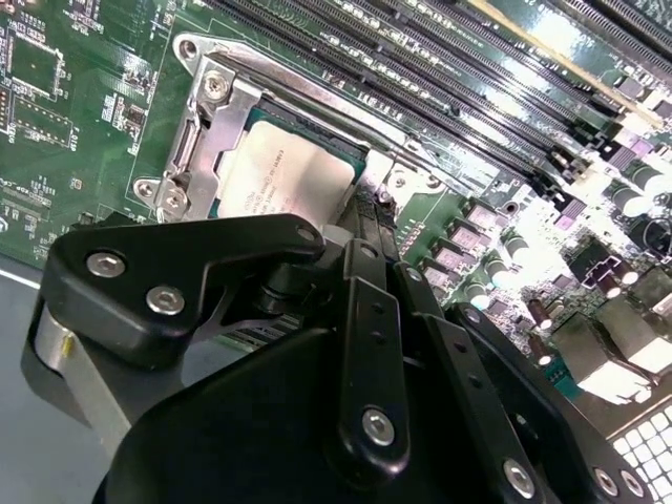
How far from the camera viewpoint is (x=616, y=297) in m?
0.173

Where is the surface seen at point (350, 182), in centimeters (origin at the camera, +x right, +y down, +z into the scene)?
(0.6, -2.4, 14.6)

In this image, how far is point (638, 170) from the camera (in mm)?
145

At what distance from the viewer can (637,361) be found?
0.518 ft

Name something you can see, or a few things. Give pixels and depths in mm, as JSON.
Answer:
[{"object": "metal-framed socket", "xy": [201, 138], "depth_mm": 142}, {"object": "cpu", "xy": [285, 173], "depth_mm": 146}]

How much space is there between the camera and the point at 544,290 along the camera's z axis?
17.6cm

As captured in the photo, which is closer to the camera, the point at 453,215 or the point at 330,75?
the point at 330,75

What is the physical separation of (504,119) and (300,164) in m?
0.070

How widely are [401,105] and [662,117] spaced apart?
0.087 meters

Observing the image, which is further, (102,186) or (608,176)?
(102,186)

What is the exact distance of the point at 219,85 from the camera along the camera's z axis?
13.3 centimetres

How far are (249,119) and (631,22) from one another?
0.114 metres

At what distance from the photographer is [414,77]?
0.132 meters

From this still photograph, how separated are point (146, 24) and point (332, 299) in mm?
105

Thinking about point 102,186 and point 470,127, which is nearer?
point 470,127

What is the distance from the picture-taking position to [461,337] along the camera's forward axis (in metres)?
0.096

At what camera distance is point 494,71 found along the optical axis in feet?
0.426

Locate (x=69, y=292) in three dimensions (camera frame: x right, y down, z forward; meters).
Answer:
(-0.043, 0.007, 0.067)
